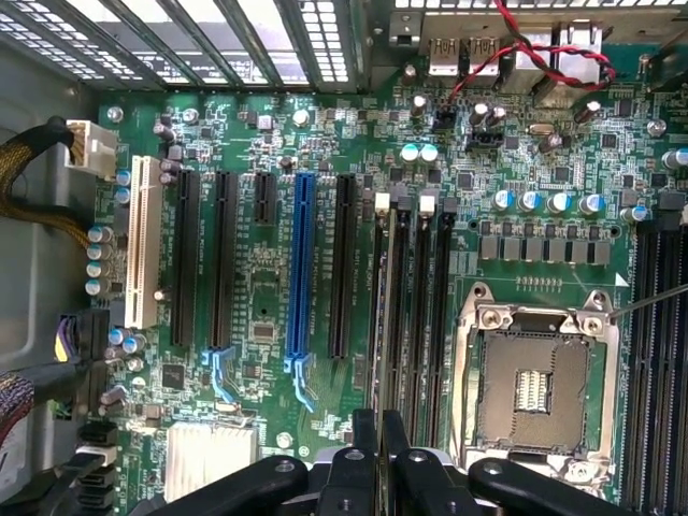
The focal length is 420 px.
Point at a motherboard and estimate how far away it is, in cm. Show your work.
Location: (316, 257)
Endpoints: (87, 285), (680, 275)
Apparent size = sqrt((680 - 87)^2 + (285 - 275)^2) = 593 px
True size: about 29.1 cm
Distance = focal length * true size / apparent size = 420 * 29.1 / 593 = 20.6 cm
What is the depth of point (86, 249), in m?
0.223
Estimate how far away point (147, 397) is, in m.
0.225
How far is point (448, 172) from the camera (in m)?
0.209
